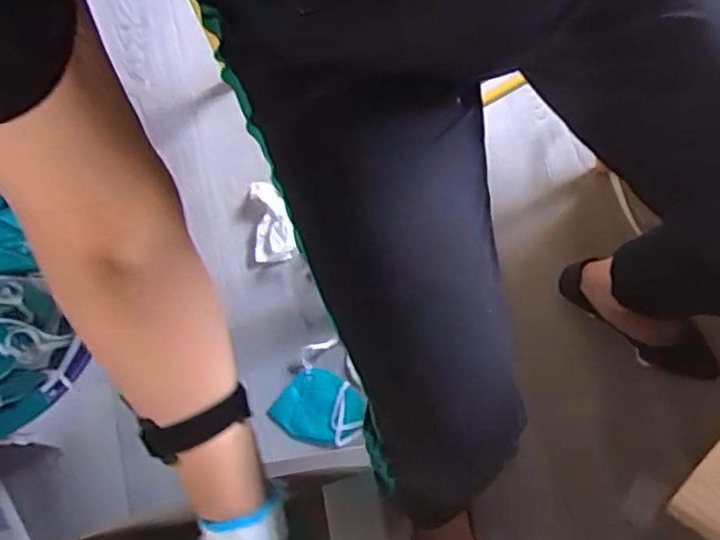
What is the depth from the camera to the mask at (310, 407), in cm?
92.4
